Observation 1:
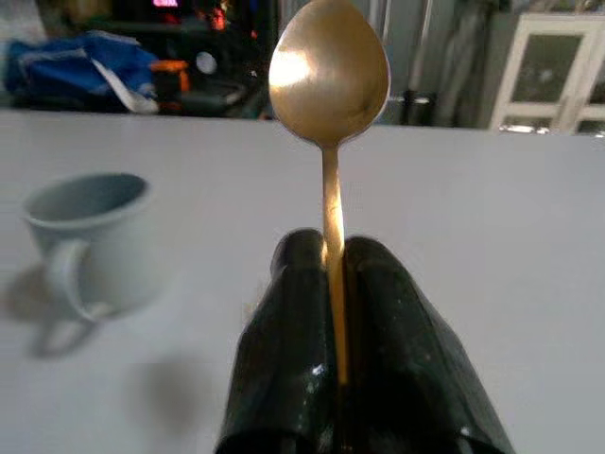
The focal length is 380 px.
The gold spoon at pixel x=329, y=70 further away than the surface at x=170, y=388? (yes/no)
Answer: No
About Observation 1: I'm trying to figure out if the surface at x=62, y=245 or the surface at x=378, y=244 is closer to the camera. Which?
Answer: The surface at x=378, y=244
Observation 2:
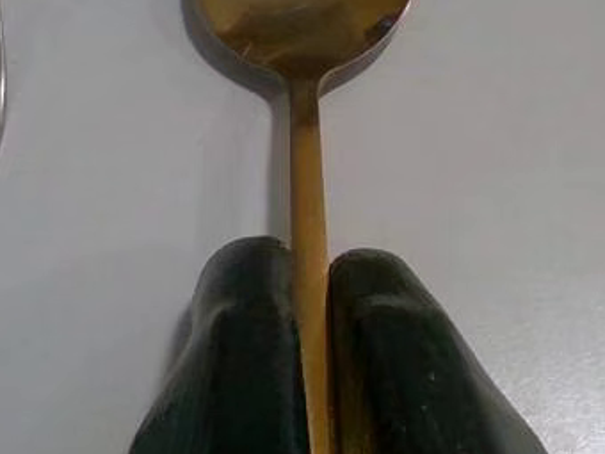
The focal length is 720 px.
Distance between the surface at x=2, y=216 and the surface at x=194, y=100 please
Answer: 3.8 centimetres
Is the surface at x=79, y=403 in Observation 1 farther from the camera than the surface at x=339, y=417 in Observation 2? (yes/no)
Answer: Yes
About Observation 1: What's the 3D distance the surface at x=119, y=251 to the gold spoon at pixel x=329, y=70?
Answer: 18.4 centimetres
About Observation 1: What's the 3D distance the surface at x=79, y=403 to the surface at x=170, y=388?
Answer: 4.8 centimetres
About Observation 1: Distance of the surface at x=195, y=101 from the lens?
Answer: 75.6 centimetres
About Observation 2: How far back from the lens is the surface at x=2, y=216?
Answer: 11.7 centimetres
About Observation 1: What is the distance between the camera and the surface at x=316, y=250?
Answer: 8.5 centimetres
